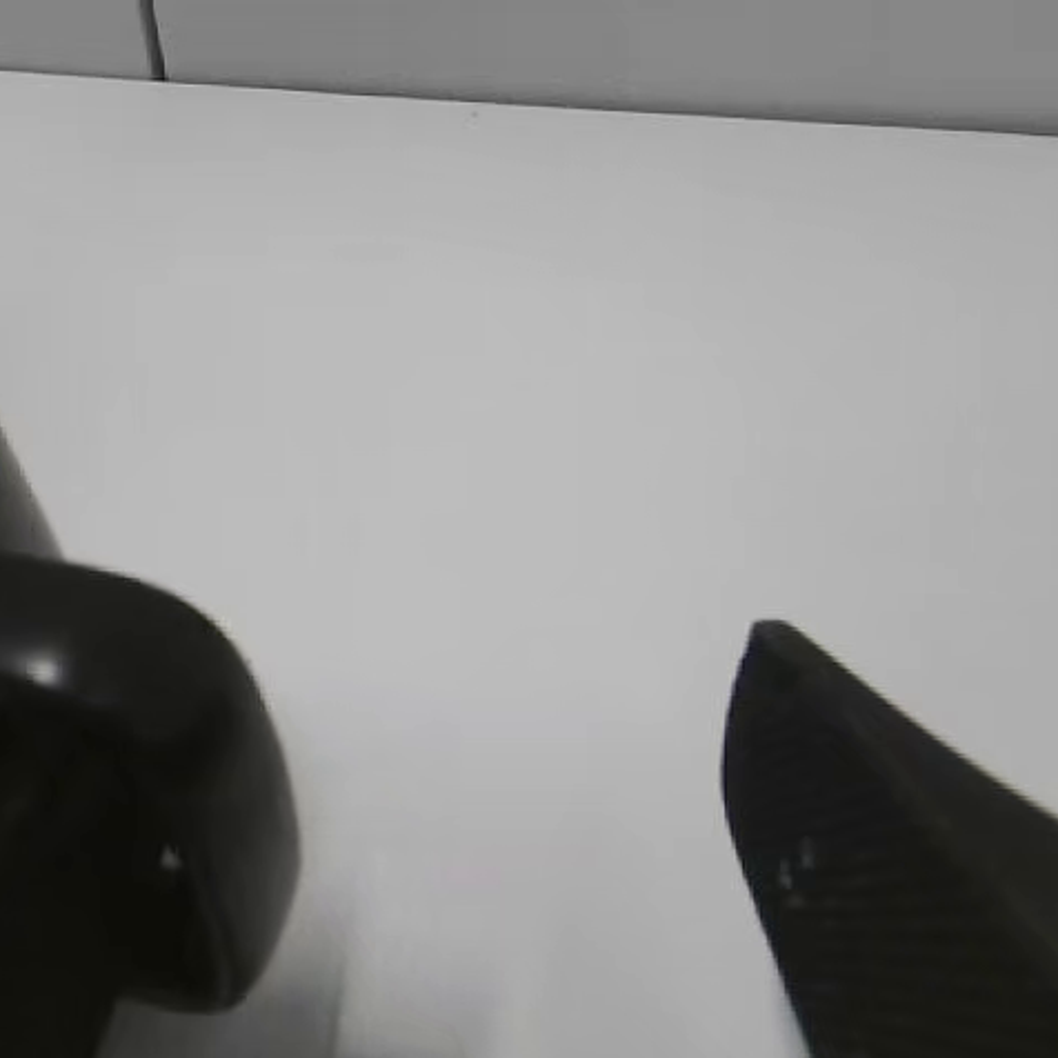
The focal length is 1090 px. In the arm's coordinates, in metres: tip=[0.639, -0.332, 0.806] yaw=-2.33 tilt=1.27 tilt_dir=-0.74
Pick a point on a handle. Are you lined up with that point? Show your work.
Handle: at (210, 723)
Where the gripper would land, going straight down: (467, 888)
Offset right in the picture ≈ -0.019 m
Offset up in the picture ≈ -0.019 m (as if seen from straight overhead; perspective puts the point's pixel above the landing spot)
Picture right, in the arm's axes = (cos(yaw), sin(yaw)) = (cos(-2.33), sin(-2.33)) = (-0.688, -0.725)
Picture up, in the arm's axes = (-sin(yaw), cos(yaw)) = (0.725, -0.688)
Move = offset right * picture right + offset up * picture up = -0.019 * (-0.688, -0.725) + (-0.019) * (0.725, -0.688) = (-0.001, 0.027) m
Goal = tip + move = (0.639, -0.332) + (-0.001, 0.027) = (0.638, -0.305) m
Distance to move = sqrt((-0.001)^2 + 0.027^2) = 0.027 m
Lined up (within 0.02 m)? 0.027 >= 0.02, so no
